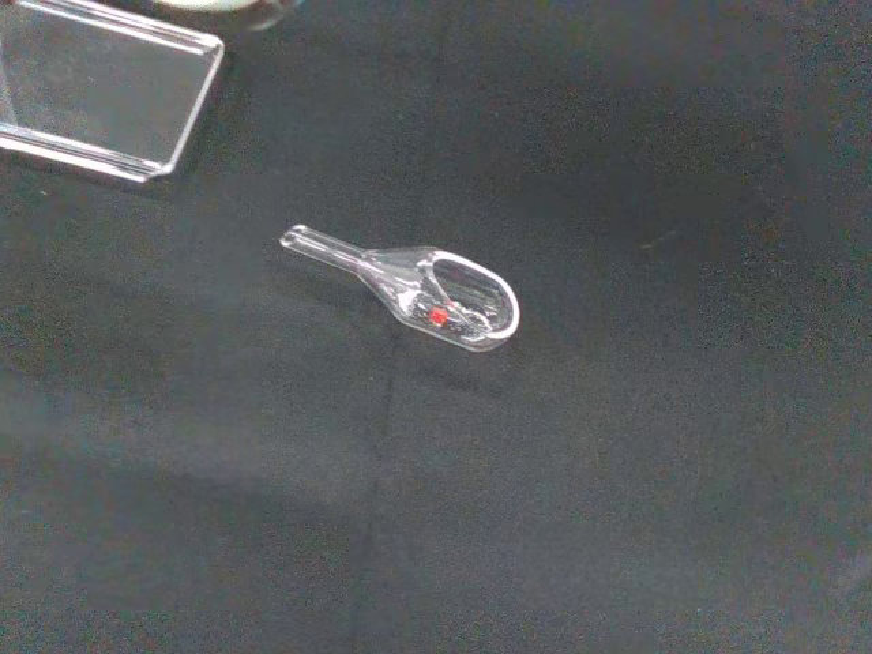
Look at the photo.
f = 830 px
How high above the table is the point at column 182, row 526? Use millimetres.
0 mm
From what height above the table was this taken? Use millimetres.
292 mm
